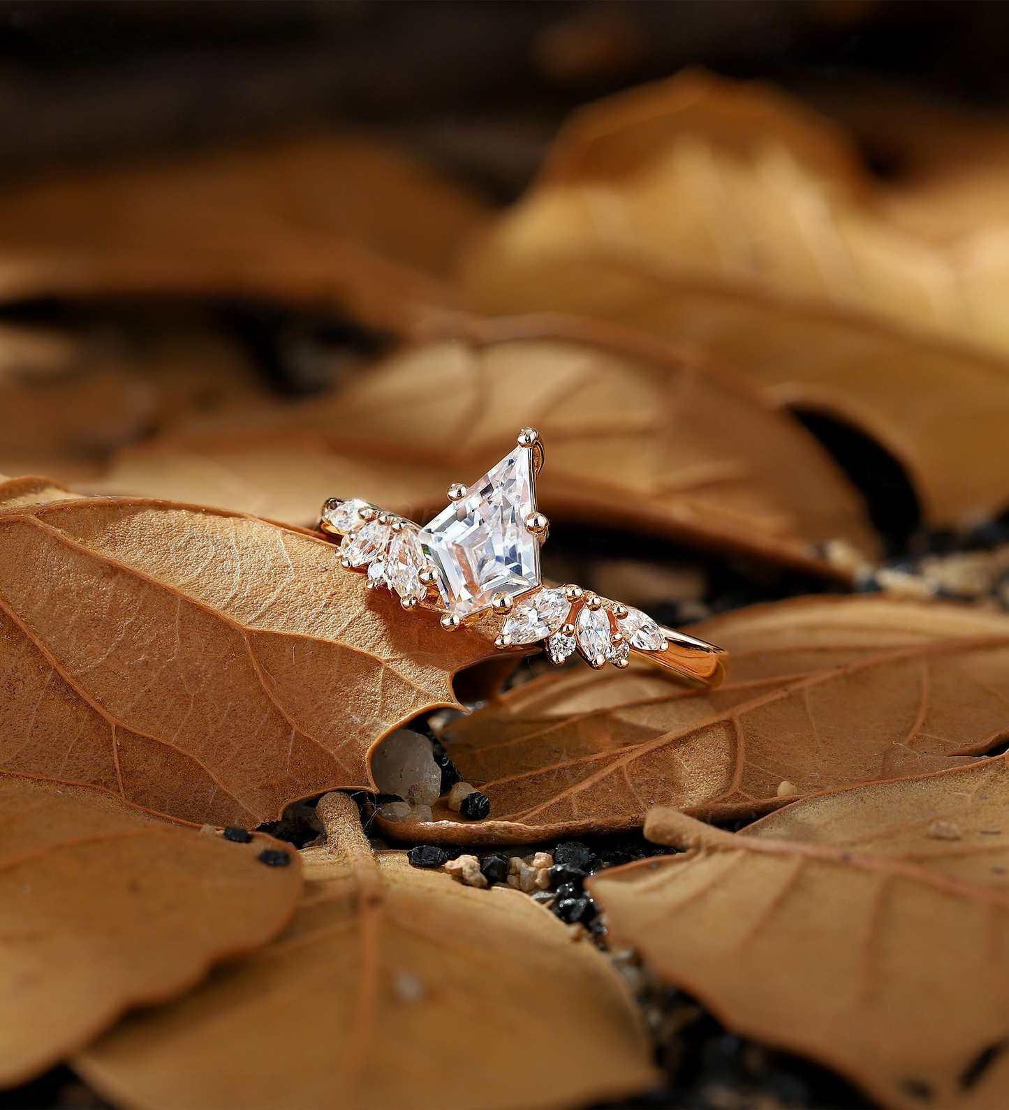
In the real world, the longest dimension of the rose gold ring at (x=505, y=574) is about 21 mm.
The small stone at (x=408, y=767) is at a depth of 79 mm.
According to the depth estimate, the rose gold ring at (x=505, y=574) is 82 mm from the camera.
